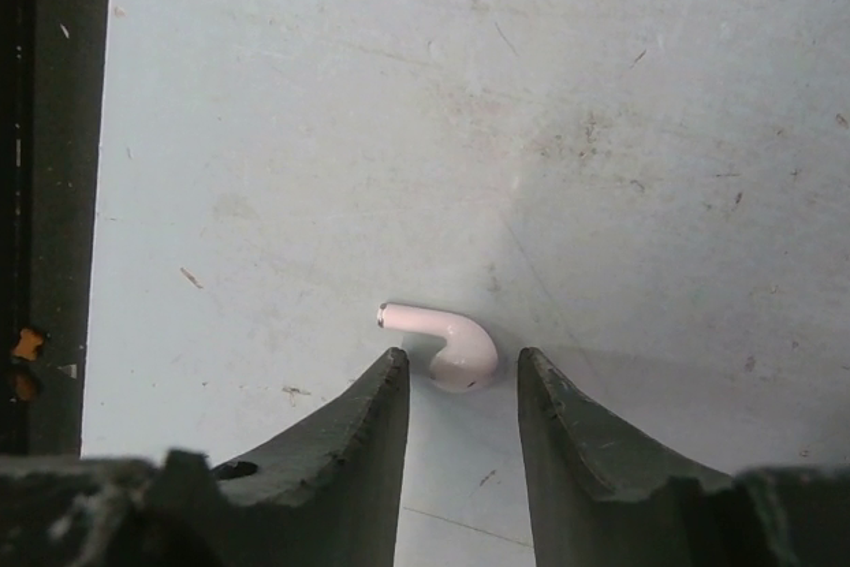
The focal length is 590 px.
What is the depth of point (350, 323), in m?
0.15
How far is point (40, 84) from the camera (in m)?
0.14
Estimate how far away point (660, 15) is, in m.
0.12
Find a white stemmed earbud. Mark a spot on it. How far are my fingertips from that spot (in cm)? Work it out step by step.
Where the fingertips would meet: at (459, 360), depth ≈ 14.9 cm
White stemmed earbud: at (463, 364), depth ≈ 15.1 cm
Ahead = object depth - fingertip depth = 15.1 - 14.9 = 0.2 cm
Right of the fingertips ≈ 0.1 cm
Down from the fingertips ≈ 0.1 cm
Straight-line distance = sqrt(ahead^2 + right^2 + down^2) = sqrt(0.2^2 + 0.1^2 + 0.1^2) = 0.2 cm
